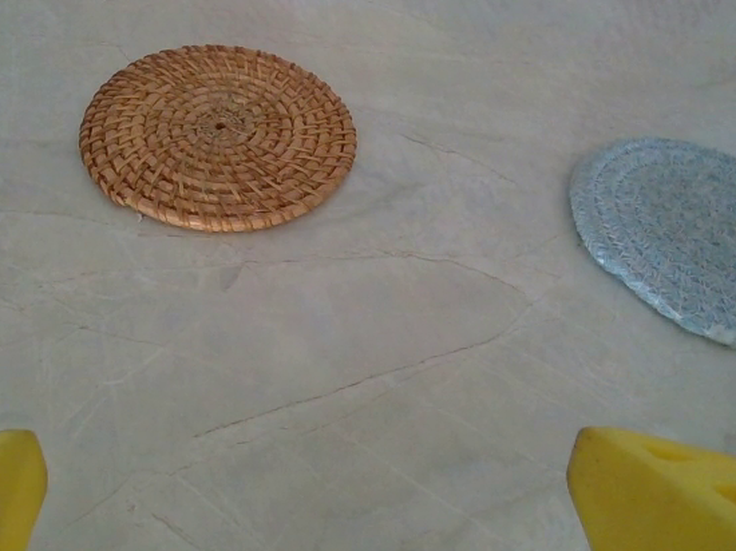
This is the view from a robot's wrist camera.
Pulling the brown woven rattan round coaster seen at [218, 137] to centre it in the picture: is the trailing edge its right or left side?
Answer: left
Is the brown woven rattan round coaster seen at [218, 137] more or less of a hazard to an arm working on the right side of the view than to one on the left?
Answer: less
Which direction of camera yaw, left or right, would bring the grey-blue woven round coaster seen at [664, 233] closer to the middle of the image?
Answer: right
Should someone behind the camera, looking the same way, grab the grey-blue woven round coaster seen at [664, 233] with their left or right hand to avoid reaching across their body?
Answer: right
